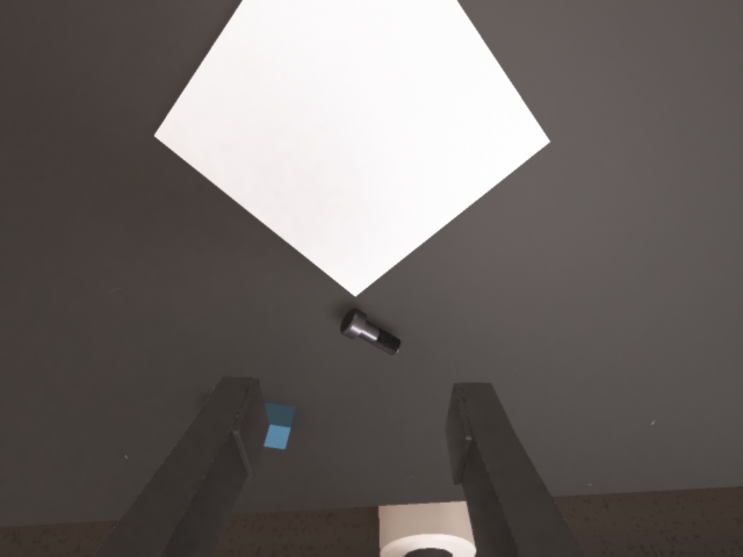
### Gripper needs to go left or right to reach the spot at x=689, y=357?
Right, judging by the image.

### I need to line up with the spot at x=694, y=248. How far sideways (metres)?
Just about 0.157m right.

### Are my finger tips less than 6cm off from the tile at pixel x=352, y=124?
No

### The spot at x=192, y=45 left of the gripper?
Yes

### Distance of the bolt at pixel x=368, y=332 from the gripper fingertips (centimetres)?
Around 7.6cm to the bolt at pixel x=368, y=332.

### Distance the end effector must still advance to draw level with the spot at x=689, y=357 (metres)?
It's 0.087m.

